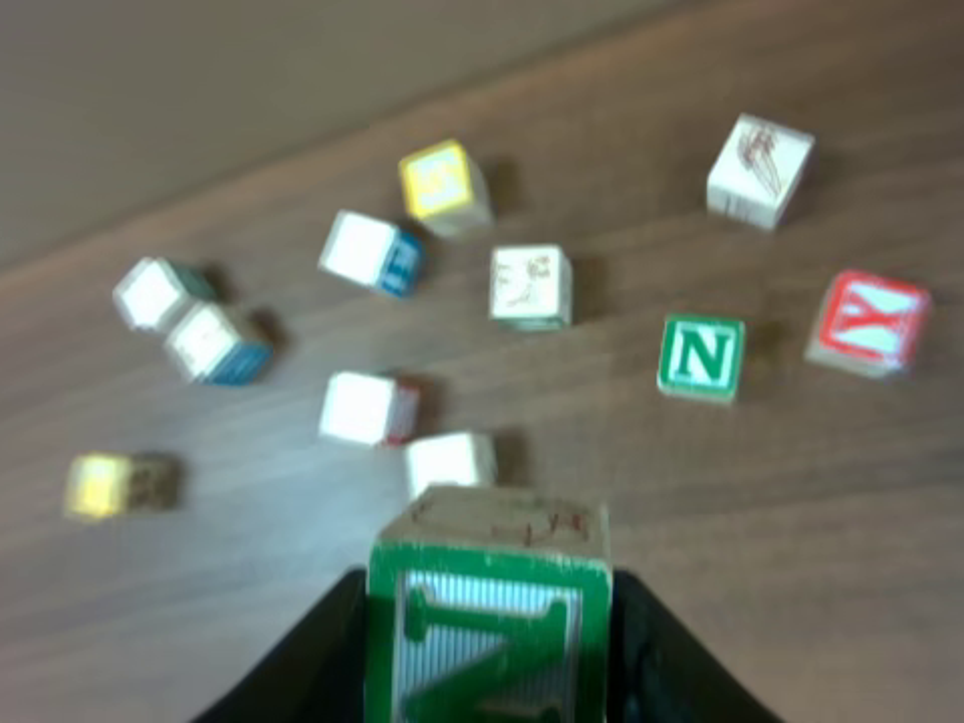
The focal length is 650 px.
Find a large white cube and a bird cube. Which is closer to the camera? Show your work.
Large white cube: at (370, 402), depth: about 29.8 cm
Bird cube: at (491, 579), depth: about 7.9 cm
Comparison: 7.9 < 29.8
Closer to the camera: bird cube
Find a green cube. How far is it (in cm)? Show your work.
Position in the image: (701, 358)
Endpoints: (695, 399), (707, 317)
Size in pixels = sqrt((707 - 695)^2 + (399 - 317)^2) = 83 px
Real size: about 3.3 cm
Distance from the camera = focal length * real size / size in pixels = 650 * 3.3 / 83 = 25.8 cm
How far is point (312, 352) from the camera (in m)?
0.35
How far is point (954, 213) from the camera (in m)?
0.26
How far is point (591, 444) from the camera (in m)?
0.29
